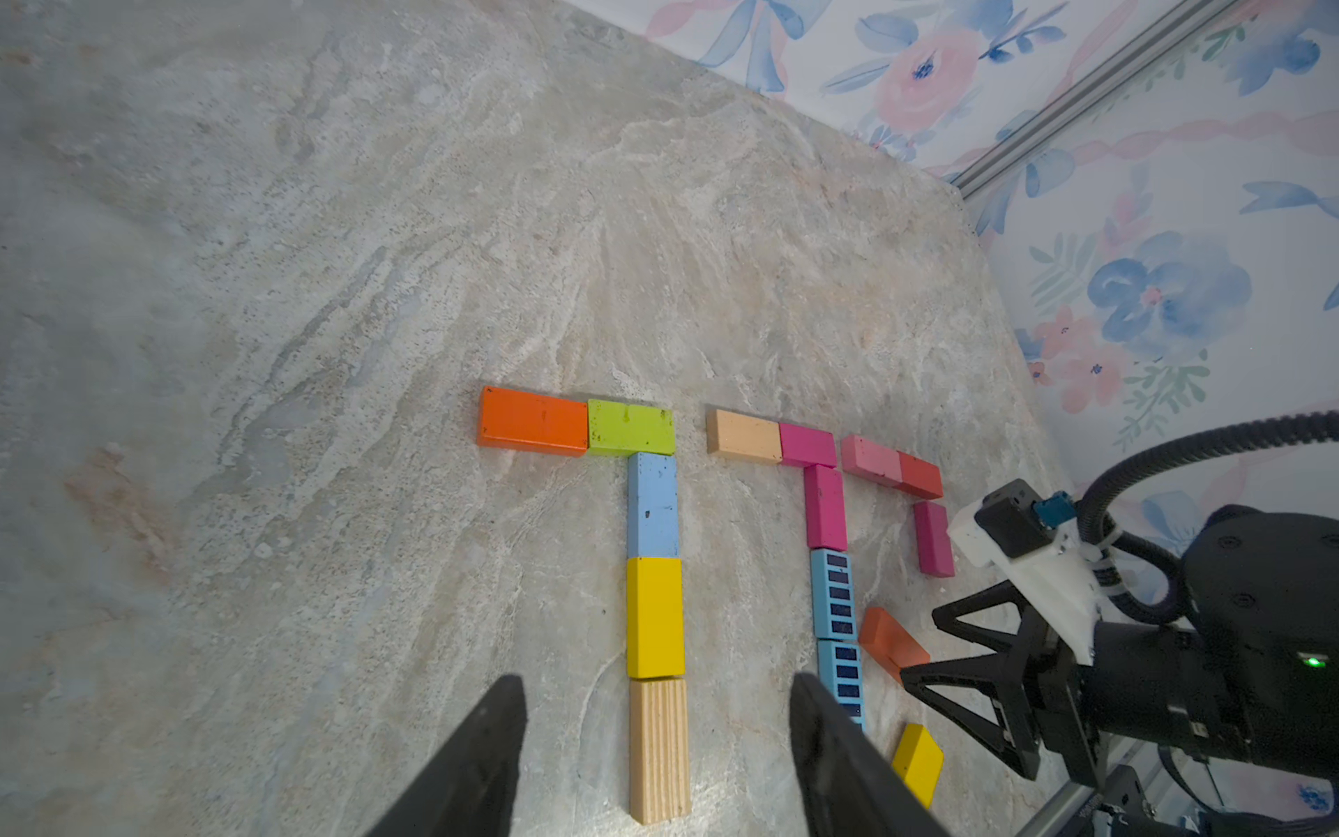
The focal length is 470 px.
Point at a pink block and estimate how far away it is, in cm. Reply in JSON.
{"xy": [825, 501], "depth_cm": 36.6}
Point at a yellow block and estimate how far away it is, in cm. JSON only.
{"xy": [653, 573], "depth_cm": 27.5}
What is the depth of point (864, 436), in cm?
41.4
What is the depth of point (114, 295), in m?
0.209
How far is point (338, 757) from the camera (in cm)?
19.8
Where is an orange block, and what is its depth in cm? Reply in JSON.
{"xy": [523, 420], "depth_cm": 26.5}
